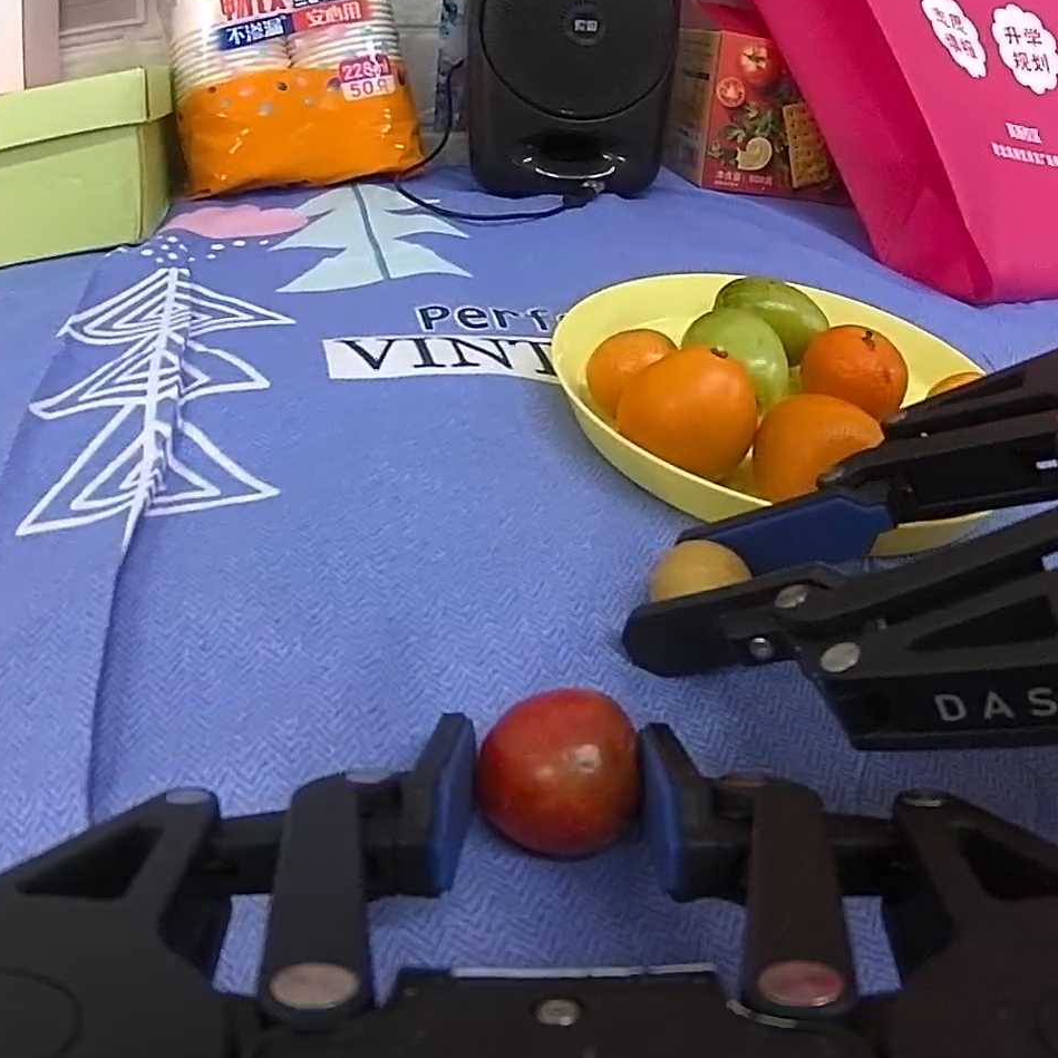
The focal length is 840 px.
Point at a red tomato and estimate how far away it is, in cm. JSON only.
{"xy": [556, 779], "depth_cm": 13.8}
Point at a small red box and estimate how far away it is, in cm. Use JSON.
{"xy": [743, 125], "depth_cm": 49.3}
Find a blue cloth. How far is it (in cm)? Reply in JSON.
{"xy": [36, 547], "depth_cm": 19.6}
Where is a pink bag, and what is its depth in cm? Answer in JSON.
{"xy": [934, 29], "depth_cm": 42.1}
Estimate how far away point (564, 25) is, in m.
0.415
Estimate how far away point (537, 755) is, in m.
0.140
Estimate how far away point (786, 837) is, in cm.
9.0
